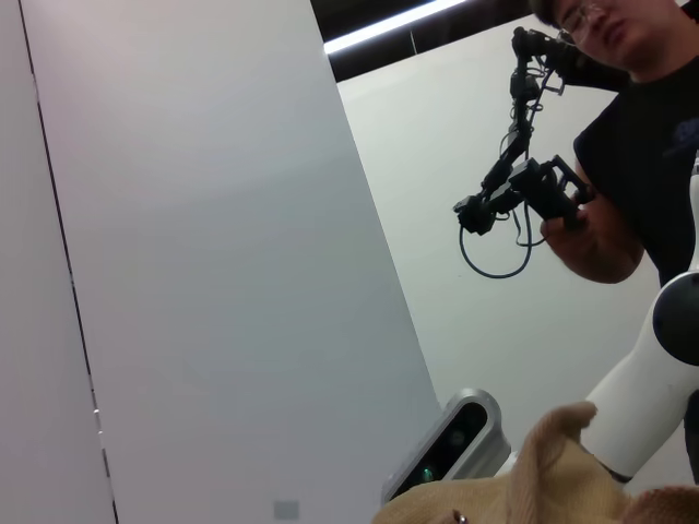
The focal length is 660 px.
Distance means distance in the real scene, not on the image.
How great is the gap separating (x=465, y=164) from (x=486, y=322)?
2.445ft

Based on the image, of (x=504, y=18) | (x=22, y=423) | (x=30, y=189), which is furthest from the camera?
(x=504, y=18)

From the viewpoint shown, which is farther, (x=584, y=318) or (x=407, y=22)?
(x=407, y=22)

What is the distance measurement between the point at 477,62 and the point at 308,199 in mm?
2540

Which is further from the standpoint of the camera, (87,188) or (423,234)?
(423,234)

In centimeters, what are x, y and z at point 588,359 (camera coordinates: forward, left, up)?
(259.5, -95.2, -36.6)

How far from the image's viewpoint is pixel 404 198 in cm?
298.5

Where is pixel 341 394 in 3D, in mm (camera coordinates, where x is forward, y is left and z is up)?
(777, 1, -151)

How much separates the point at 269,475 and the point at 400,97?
2.620 m

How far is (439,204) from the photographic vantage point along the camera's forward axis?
2.949 metres

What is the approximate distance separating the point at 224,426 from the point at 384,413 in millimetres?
191

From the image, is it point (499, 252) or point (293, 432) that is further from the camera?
point (499, 252)

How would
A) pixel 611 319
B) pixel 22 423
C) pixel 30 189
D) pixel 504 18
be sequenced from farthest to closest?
1. pixel 504 18
2. pixel 611 319
3. pixel 30 189
4. pixel 22 423

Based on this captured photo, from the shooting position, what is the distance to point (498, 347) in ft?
8.694

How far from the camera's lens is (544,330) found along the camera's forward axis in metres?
2.640

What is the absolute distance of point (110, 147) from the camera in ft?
2.908

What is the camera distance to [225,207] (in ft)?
2.772

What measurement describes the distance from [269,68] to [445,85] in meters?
2.387

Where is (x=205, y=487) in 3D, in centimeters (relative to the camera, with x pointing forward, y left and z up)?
(77.9, 15.8, -25.9)

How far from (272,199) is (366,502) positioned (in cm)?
37.9

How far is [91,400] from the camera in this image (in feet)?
2.682

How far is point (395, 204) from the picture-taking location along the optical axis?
9.791 feet

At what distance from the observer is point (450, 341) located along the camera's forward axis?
2.692 m
